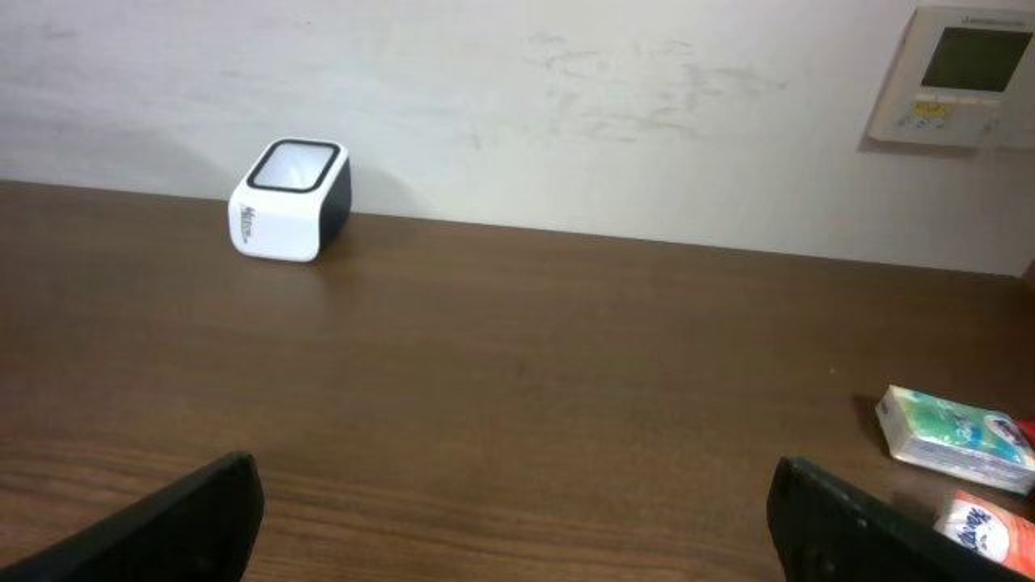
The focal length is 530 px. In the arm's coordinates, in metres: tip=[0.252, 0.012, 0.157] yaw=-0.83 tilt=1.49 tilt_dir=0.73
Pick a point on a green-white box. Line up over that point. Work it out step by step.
Green-white box: at (954, 435)
Going straight down, the gripper lands: below the picture
Gap right in the picture ≈ 0.284 m
Gap up in the picture ≈ 0.173 m
Picture right, in the arm's axes = (cos(yaw), sin(yaw)) = (cos(-0.83), sin(-0.83)) = (0.675, -0.738)
Picture up, in the arm's axes = (-sin(yaw), cos(yaw)) = (0.738, 0.675)
Move = gap right × picture right + gap up × picture up = 0.284 × (0.675, -0.738) + 0.173 × (0.738, 0.675) = (0.319, -0.093) m
Goal = tip + move = (0.252, 0.012) + (0.319, -0.093) = (0.571, -0.081) m
Length of the move = √(0.319² + (-0.093)²) = 0.332 m
Lined up to begin with (within 0.02 m)? 0.332 ≥ 0.02, so no
